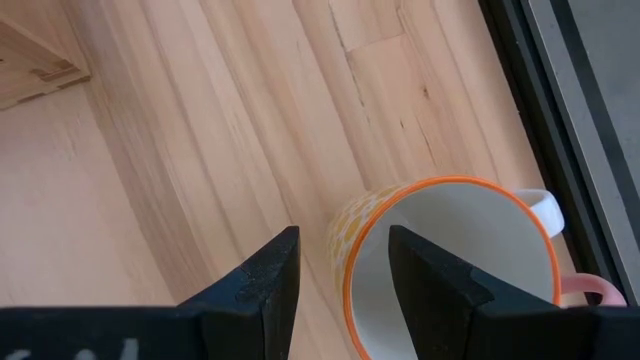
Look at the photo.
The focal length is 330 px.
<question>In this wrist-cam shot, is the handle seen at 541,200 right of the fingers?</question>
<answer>Yes.</answer>
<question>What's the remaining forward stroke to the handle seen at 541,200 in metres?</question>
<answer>0.031m.</answer>
